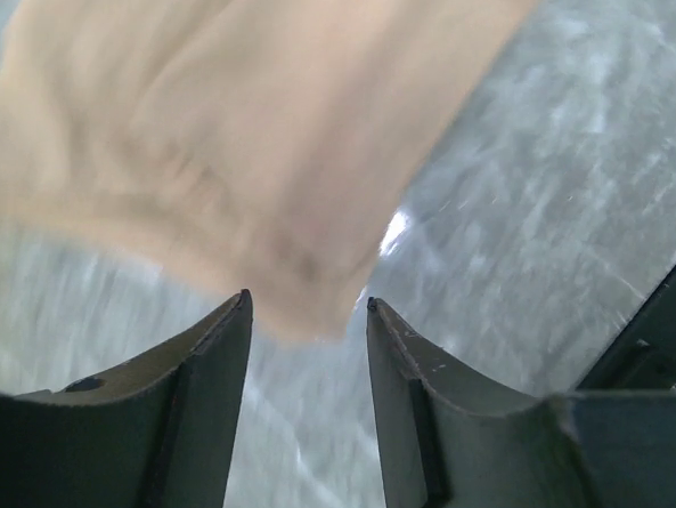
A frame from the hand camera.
The surface at (399,351) appears at a camera distance of 0.097 m.
The tan shirt @ (260,126) appears at a camera distance of 0.230 m.
The surface at (485,204) appears at a camera distance of 0.250 m.
The surface at (661,58) appears at a camera distance of 0.238 m.
